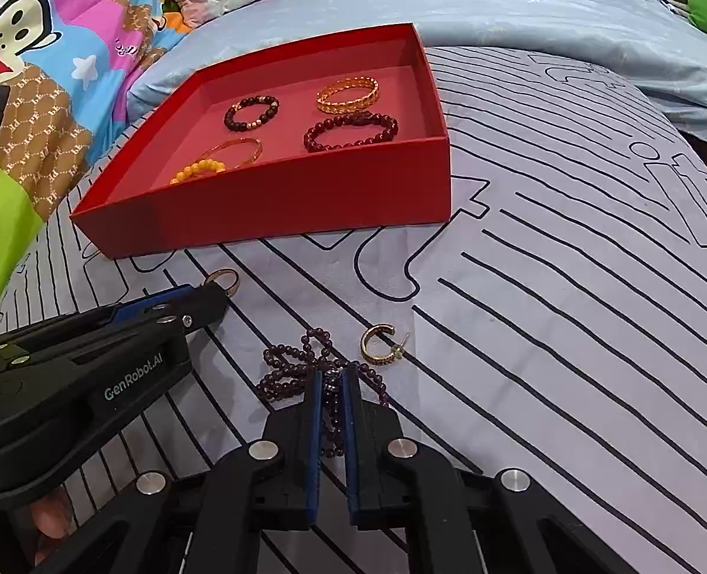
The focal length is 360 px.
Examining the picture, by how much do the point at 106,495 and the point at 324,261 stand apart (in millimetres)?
167

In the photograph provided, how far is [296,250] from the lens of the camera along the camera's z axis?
19.1cm

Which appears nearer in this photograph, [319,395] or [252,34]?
[319,395]

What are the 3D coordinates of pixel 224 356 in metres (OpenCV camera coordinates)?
(-0.061, 0.033, 0.163)

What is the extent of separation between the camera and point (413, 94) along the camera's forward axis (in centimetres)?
27.3

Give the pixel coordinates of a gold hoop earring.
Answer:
[381,344]

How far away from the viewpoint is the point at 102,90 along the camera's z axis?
40.1 centimetres

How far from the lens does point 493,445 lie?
11.6cm

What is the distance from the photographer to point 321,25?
0.382 metres

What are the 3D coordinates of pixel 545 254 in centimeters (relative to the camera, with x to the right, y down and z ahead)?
(9.2, -1.6, 15.7)

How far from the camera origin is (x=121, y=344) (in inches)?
3.46

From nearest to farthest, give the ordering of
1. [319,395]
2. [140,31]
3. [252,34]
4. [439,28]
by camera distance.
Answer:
[319,395], [439,28], [252,34], [140,31]

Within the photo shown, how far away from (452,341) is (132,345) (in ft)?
0.385

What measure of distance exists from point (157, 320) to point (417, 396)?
0.098 metres

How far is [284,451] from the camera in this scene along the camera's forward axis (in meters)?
0.074

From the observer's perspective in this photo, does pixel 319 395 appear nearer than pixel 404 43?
Yes

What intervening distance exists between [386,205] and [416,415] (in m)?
0.098

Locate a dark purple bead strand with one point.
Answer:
[298, 371]

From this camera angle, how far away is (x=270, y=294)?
17.8 cm
